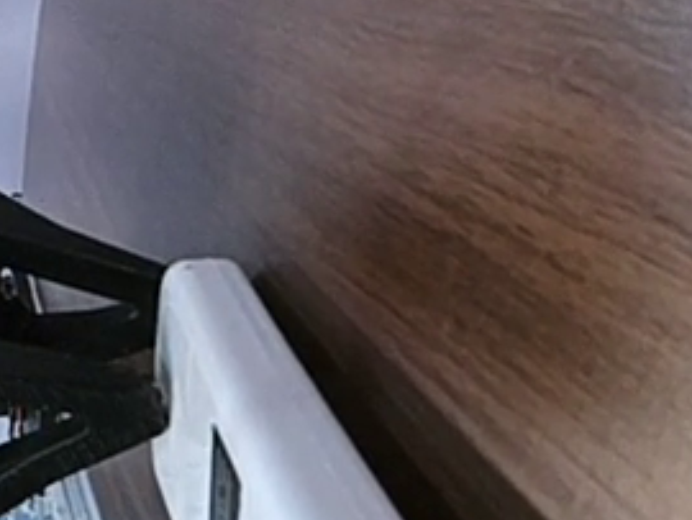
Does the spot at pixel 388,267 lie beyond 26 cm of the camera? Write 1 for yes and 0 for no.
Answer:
0
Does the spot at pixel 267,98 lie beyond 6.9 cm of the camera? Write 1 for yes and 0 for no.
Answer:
1
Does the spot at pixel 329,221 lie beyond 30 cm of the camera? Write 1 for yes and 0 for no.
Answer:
0
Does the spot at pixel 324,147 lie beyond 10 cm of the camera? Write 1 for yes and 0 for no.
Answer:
1
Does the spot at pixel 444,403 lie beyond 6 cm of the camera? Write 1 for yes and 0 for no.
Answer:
1
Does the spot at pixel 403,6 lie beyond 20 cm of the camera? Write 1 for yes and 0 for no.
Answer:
0
